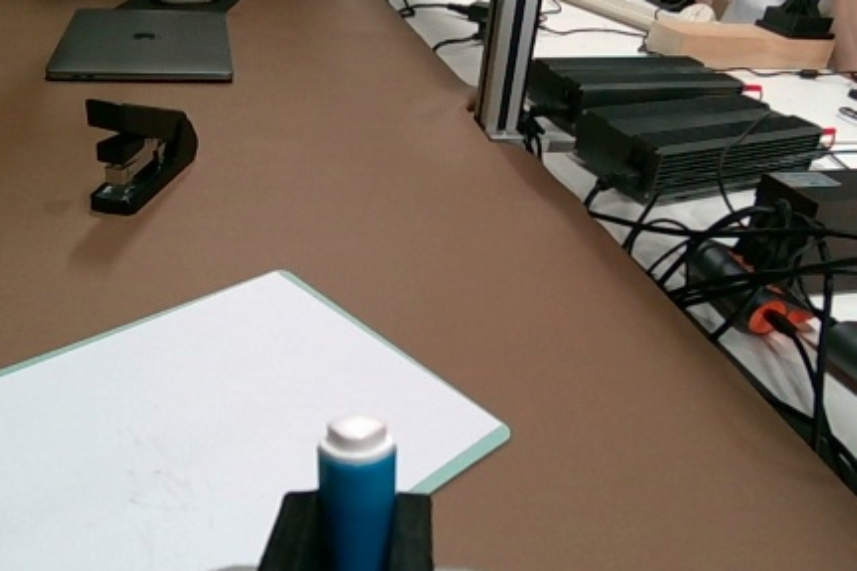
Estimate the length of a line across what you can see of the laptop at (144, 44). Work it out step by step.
Physical size: about 21.2 cm
Edges: (58, 44), (229, 44)
Size in the image = 229 - 58 = 171 px
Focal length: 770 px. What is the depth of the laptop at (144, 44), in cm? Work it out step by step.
Distance = focal length * physical size / size in the image = 770 * 21.2 / 171 = 95.5 cm
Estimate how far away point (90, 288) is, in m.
0.52
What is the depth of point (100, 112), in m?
0.58
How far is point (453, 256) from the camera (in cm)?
60.7
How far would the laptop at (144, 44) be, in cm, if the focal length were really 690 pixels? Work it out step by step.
Distance = focal length * physical size / size in the image = 690 * 21.2 / 171 = 85.5 cm
